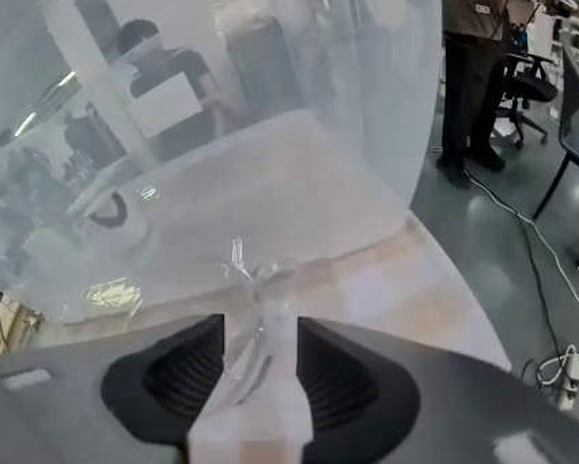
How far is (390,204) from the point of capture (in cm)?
23.7

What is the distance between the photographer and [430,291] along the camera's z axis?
164 mm

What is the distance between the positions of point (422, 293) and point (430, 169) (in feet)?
4.91

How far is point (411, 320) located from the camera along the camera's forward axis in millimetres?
158

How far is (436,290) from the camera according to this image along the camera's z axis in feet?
0.53

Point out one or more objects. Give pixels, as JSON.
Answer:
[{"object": "desk", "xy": [455, 302]}]

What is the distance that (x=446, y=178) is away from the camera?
1.20 metres

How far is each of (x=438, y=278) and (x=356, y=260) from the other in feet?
0.25

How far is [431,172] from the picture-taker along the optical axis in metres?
1.27

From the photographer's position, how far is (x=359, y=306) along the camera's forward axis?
0.18 m

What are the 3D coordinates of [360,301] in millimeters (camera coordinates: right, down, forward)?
(64, 62, 180)

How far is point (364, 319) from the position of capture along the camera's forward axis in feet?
0.56

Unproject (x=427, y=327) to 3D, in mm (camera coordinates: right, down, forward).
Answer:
(114, 77, 149)
